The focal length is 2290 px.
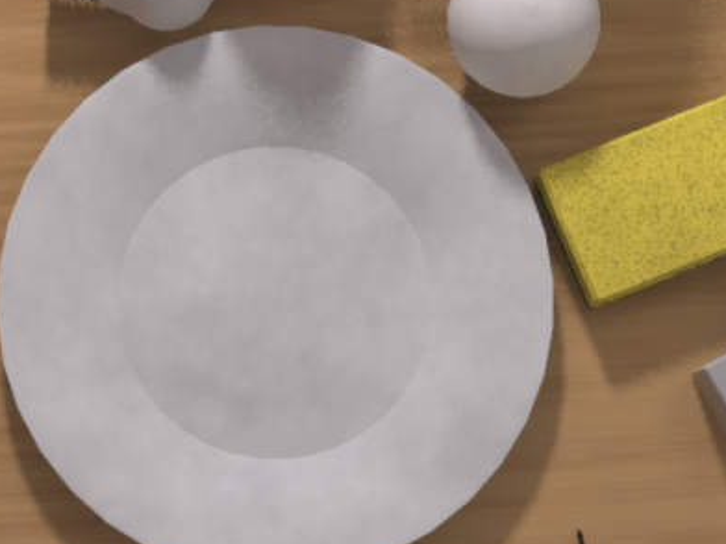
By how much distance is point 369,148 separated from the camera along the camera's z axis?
3.260 feet

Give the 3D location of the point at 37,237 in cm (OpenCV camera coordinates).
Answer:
(-13.9, -1.5, 97.5)

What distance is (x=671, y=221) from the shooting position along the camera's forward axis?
38.52 inches

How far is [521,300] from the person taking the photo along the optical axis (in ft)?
3.21

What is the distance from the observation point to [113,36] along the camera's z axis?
100.3cm

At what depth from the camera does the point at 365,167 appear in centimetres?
99.5

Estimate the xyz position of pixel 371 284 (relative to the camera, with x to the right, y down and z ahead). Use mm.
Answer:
(4, 5, 990)

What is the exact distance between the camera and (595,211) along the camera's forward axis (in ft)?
3.21

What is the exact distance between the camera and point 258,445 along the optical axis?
979 mm

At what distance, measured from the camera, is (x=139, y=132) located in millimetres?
985

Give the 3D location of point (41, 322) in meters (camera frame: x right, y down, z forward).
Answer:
(-0.137, 0.022, 0.971)

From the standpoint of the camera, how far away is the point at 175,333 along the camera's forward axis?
0.98 meters
